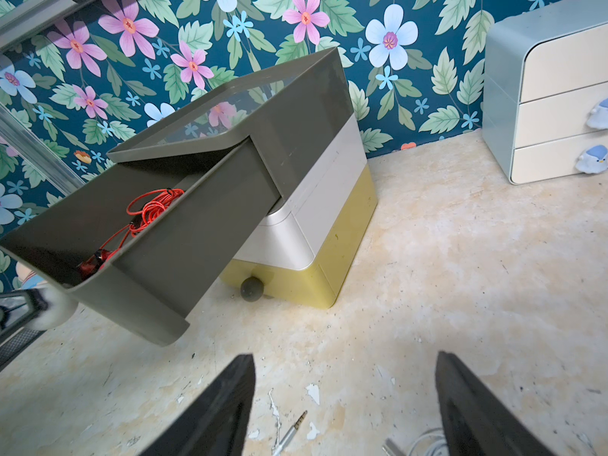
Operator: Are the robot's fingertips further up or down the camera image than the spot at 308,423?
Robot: up
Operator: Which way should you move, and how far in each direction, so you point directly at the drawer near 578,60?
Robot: right: 24.5 centimeters, up: 11.0 centimeters
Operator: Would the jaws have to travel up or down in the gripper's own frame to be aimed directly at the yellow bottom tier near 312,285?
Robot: down
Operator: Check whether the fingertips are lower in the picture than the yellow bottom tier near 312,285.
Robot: yes
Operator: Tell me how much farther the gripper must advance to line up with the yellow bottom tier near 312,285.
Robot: around 15.9 centimeters
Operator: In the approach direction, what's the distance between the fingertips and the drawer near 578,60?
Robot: around 24.4 centimeters
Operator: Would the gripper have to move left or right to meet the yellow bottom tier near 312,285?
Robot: left
